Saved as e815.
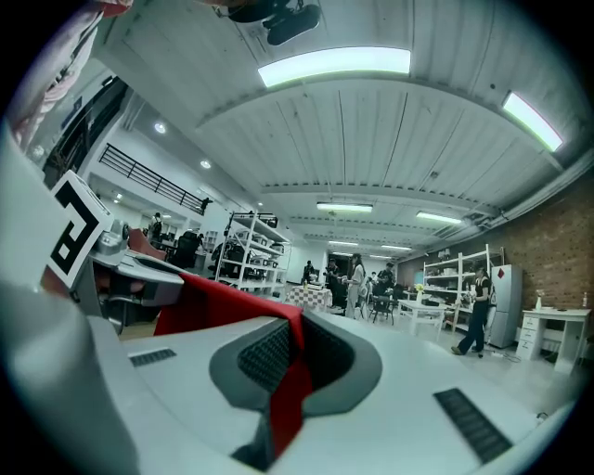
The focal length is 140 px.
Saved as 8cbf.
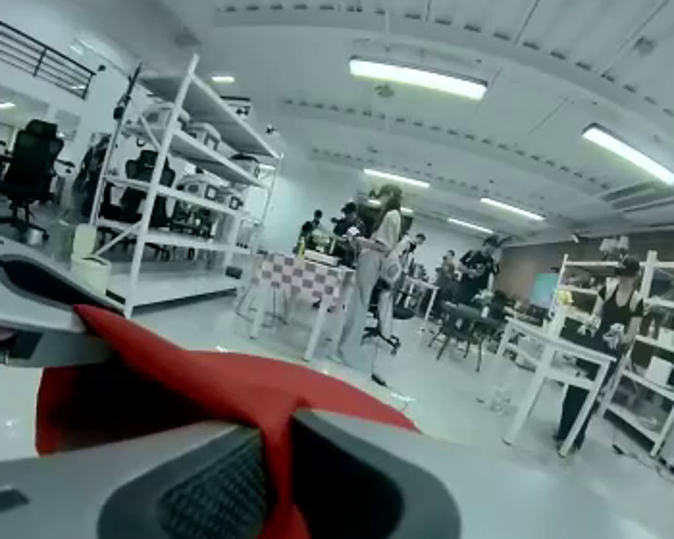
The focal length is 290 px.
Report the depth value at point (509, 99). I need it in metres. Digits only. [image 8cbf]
2.89

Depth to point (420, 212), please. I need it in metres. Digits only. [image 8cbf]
5.05

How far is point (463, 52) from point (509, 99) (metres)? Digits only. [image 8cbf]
0.90

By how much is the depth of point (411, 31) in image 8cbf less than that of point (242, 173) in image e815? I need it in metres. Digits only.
0.63

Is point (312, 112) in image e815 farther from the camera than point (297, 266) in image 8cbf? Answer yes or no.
No.

